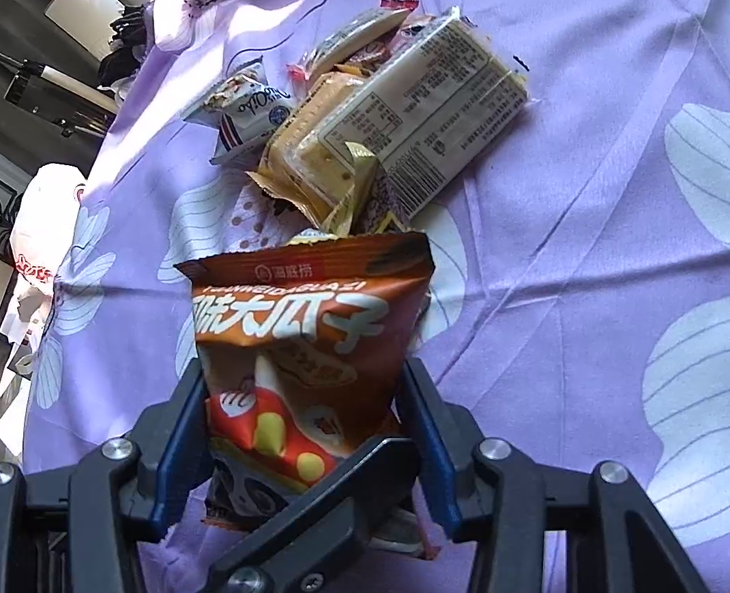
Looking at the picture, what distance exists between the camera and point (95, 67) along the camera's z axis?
1.008m

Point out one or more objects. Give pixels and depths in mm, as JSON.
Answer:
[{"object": "purple flowered bed cover", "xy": [613, 241], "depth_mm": 130}]

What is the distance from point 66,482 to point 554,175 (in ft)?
0.604

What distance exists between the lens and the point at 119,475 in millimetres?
66

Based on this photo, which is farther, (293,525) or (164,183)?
(164,183)

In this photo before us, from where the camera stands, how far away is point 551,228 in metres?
0.145

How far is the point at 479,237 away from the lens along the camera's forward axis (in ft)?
0.525

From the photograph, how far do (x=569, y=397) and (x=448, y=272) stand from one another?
6.7 cm

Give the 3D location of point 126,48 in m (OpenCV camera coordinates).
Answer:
(-0.373, -0.397, 0.504)

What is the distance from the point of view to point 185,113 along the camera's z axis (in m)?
0.256

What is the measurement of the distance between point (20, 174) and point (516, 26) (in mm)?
2469

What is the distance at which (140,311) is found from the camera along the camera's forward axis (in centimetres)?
25.2

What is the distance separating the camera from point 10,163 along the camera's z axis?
156.5cm

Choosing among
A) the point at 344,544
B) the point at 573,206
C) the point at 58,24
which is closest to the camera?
the point at 344,544

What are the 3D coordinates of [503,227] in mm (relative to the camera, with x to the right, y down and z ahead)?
(55, -26, 156)

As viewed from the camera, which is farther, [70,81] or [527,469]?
[70,81]

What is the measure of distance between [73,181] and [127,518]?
78.9 centimetres

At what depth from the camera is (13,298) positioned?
731 mm
